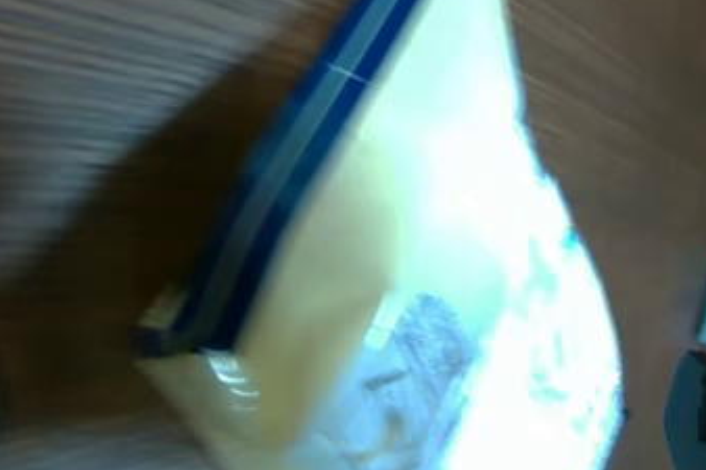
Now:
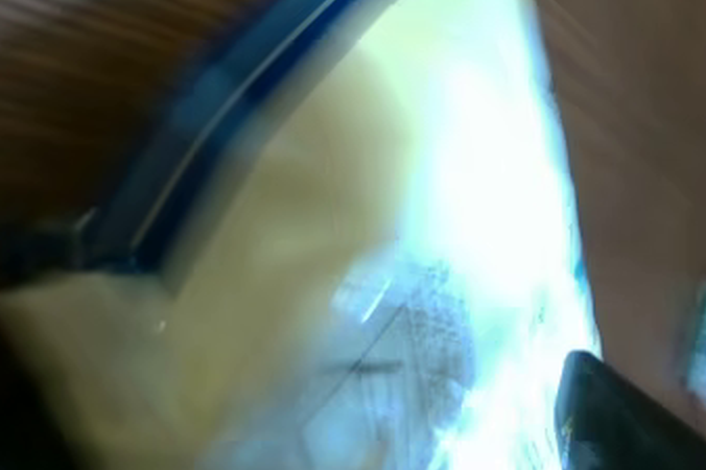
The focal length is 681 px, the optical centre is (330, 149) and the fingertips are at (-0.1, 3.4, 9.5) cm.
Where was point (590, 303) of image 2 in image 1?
[591, 262]
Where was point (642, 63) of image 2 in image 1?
[652, 61]
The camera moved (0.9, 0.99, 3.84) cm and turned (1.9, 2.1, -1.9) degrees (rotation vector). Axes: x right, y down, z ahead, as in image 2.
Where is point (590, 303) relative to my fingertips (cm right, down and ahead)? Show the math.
In image 1: (591, 262)
Lens distortion: too large to triangulate
Depth by eye ~ 28.5 cm
Right of the camera = (x - centre x) * depth / focal length = (590 - 330) * 28.5 / 681 = 10.9 cm
Down from the camera = (y - centre y) * depth / focal length = (303 - 149) * 28.5 / 681 = 6.4 cm
Offset = (right, down, depth) - fingertips = (10.9, 6.4, 28.5) - (-0.1, 3.4, 9.5) = (11.0, 3.0, 19.0) cm
Between the fingers? no
